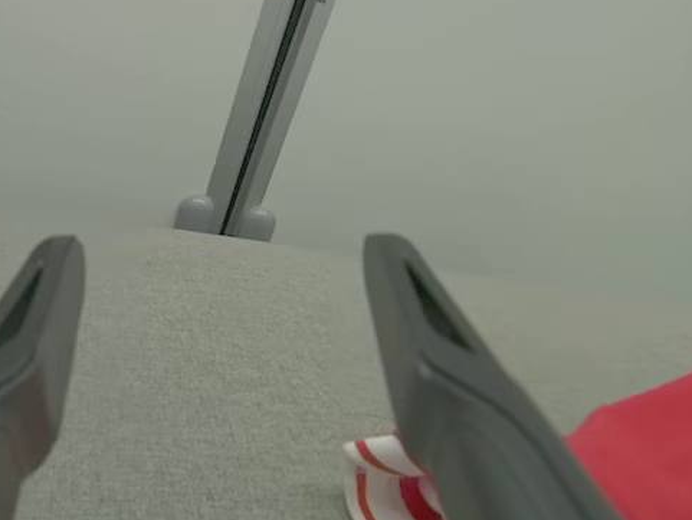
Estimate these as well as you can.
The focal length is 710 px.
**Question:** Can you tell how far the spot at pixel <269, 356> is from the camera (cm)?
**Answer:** 32

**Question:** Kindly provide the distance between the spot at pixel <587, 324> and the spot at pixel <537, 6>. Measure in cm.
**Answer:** 40

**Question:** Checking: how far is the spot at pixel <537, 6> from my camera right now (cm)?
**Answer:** 74

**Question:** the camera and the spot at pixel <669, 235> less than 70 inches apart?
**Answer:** Yes

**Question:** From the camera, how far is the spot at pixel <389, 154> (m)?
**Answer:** 0.79

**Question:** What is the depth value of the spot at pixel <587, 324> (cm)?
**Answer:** 49

